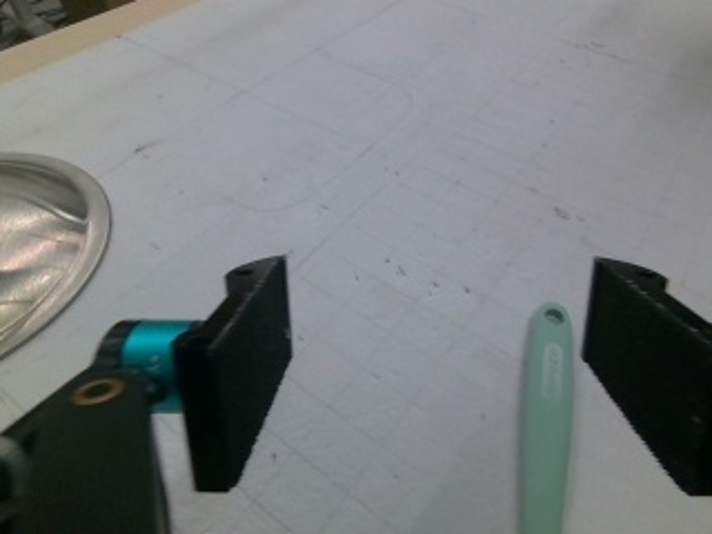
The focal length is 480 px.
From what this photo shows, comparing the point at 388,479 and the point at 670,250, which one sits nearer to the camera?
the point at 388,479

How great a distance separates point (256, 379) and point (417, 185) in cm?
19.3

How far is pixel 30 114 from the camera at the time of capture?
306 millimetres

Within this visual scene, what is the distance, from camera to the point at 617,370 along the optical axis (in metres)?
0.089

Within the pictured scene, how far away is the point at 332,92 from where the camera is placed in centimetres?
32.2

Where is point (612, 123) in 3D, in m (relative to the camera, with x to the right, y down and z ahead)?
(0.165, -0.092, 0.298)

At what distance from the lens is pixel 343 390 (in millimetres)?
184

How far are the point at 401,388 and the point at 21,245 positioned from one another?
17.9 centimetres

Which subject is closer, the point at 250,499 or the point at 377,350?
the point at 250,499

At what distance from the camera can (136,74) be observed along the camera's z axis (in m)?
0.337

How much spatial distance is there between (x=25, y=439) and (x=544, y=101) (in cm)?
33.1

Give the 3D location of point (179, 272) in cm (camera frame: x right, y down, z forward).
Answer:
(-7.9, 0.3, 22.2)

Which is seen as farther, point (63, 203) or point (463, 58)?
point (463, 58)

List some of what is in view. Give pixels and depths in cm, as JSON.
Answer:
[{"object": "green handle", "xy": [548, 410], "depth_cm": 16.9}]

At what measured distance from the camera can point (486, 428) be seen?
17.2cm

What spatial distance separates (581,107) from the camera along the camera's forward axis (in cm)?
31.0

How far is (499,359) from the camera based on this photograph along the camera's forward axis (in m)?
0.190

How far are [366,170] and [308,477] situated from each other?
16.4 centimetres
